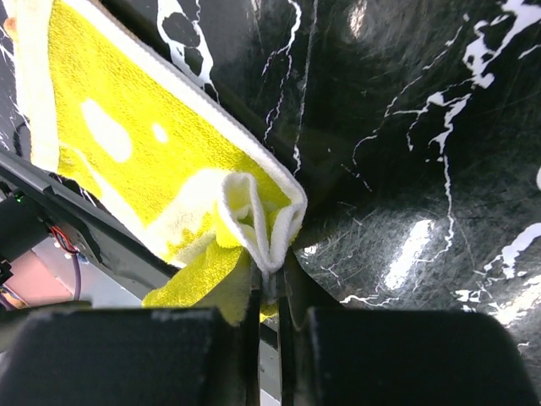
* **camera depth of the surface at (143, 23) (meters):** 0.13
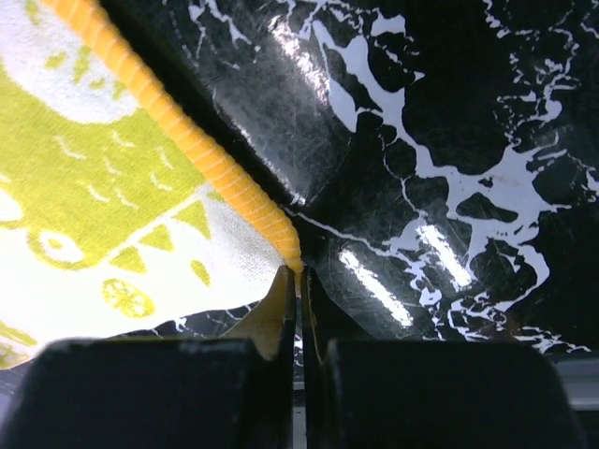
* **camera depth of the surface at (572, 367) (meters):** 0.16
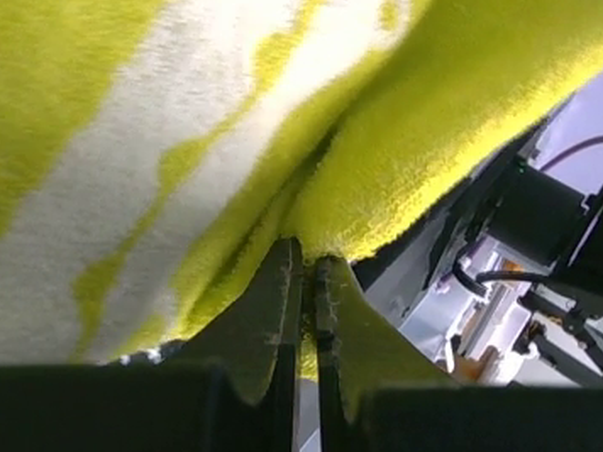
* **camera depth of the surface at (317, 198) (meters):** 0.14
